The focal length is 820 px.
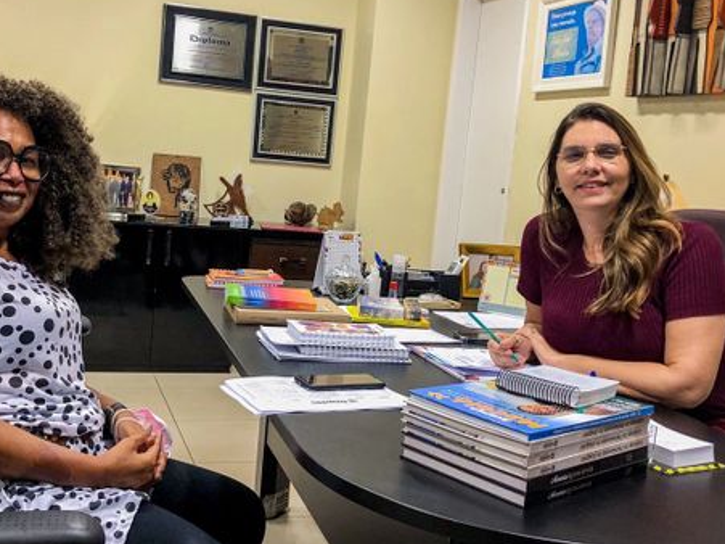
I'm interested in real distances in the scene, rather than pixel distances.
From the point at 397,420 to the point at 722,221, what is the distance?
1098 mm

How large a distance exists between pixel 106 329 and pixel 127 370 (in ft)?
0.78

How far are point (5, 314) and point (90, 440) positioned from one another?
10.7 inches

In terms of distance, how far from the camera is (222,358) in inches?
166

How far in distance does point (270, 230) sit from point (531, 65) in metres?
1.52

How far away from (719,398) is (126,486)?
1.17 m

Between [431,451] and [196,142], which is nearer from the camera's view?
[431,451]

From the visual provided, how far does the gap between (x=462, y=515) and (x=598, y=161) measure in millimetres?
1091

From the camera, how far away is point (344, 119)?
15.7 feet

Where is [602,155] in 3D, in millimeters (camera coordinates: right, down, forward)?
(533, -261, 1851)

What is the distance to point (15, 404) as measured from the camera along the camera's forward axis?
1234mm

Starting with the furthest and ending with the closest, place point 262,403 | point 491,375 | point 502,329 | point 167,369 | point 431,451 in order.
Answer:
point 167,369 > point 502,329 > point 491,375 > point 262,403 > point 431,451

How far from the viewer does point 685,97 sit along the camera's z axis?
9.54 feet

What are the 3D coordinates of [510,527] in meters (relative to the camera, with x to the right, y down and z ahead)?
(0.17, 0.29, 0.97)

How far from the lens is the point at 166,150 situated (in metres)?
4.46

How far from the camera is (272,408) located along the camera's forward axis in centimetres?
133

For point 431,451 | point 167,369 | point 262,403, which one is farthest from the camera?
point 167,369

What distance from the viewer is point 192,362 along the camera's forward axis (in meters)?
4.15

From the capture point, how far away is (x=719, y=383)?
172 centimetres

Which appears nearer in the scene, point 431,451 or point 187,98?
point 431,451

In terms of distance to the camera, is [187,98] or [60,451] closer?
[60,451]

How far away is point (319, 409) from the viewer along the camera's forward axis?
1.35 metres

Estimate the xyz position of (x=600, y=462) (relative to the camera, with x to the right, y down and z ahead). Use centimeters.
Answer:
(32, 25, 112)
